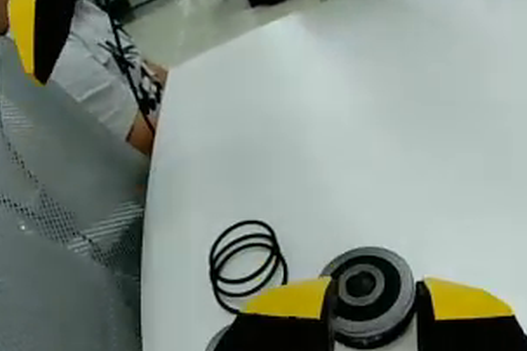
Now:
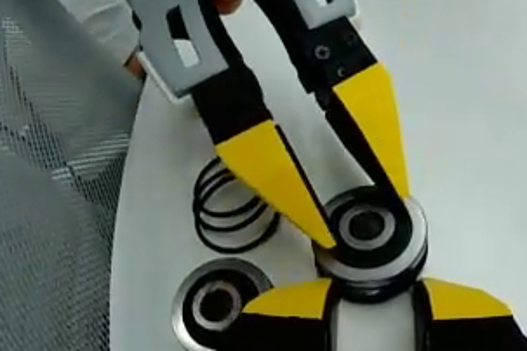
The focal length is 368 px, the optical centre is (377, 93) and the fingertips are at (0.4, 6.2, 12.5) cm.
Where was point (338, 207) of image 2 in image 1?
[335, 269]
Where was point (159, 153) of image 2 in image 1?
[172, 224]
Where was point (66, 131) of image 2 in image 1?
[76, 203]
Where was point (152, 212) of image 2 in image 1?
[172, 278]
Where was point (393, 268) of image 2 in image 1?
[386, 313]
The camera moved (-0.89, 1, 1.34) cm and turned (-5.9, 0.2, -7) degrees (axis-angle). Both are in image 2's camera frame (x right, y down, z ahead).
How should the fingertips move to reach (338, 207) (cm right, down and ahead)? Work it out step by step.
In image 1: (335, 269)
Lens distortion: too large to triangulate
Depth by eye ≈ 13.1 cm
Right of the camera = (x − centre x) × depth / focal length = (338 − 377) × 13.1 / 368 = -1.4 cm
Down from the camera = (y − centre y) × depth / focal length = (207 − 93) × 13.1 / 368 = 4.1 cm
From the fingertips = (right, down, depth) − fingertips = (-1.4, 4.1, 13.1) − (0.4, 6.2, 12.5) = (-1.8, -2.1, 0.6) cm
Between the fingers? no
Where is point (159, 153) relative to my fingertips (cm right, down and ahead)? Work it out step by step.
In image 1: (172, 224)
Lens distortion: too large to triangulate
Depth by eye ≈ 19.4 cm
Right of the camera ≈ -13.3 cm
Down from the camera ≈ 3.6 cm
From the fingertips = (right, down, depth) − fingertips = (-13.3, 3.6, 19.4) − (0.4, 6.2, 12.5) = (-13.7, -2.6, 6.9) cm
Between the fingers? no
